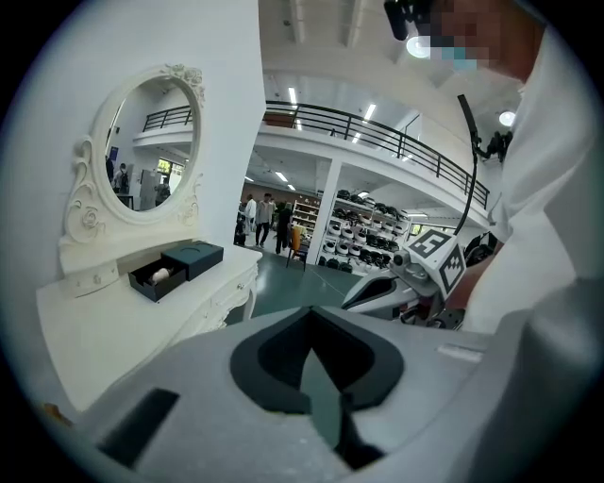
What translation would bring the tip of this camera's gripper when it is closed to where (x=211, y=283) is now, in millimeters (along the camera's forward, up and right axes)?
(378, -114, -373)

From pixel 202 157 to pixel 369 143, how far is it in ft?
12.764

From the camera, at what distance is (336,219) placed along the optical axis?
333.6 centimetres

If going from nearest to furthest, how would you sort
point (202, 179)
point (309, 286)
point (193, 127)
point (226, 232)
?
1. point (193, 127)
2. point (202, 179)
3. point (226, 232)
4. point (309, 286)

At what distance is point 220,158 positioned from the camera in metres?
0.826

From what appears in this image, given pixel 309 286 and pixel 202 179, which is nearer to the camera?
pixel 202 179

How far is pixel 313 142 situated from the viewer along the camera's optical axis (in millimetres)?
2916

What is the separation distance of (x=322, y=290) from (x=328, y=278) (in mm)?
564

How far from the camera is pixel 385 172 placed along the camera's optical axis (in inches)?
115.50

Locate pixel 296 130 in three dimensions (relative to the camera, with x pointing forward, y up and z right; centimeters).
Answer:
(284.8, 258.8, -19.7)

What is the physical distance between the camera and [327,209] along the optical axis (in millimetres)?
3142

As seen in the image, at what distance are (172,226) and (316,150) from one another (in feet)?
10.650

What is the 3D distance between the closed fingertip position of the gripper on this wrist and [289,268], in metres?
2.770

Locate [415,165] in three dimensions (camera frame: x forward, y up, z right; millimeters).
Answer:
(2876, 1946, 2845)

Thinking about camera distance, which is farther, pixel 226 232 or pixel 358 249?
pixel 358 249

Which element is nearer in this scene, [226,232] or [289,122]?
[226,232]

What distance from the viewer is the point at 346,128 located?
2.922 meters

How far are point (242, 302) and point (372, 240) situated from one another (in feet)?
11.293

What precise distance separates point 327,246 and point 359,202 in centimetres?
134.4

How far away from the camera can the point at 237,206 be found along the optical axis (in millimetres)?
1334

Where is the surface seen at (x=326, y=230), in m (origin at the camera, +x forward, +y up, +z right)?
(3.308, 0.240, 0.489)

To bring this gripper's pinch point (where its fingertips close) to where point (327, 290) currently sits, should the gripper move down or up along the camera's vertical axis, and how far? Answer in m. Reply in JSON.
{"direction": "down", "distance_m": 0.786}

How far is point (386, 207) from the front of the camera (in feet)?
10.773

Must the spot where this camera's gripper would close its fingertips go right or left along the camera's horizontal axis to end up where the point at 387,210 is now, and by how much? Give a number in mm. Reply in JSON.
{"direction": "right", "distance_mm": 2050}

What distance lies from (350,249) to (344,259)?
30.2 centimetres

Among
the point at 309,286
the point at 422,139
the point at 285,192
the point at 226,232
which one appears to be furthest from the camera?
the point at 285,192

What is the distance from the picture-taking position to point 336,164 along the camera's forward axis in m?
2.964
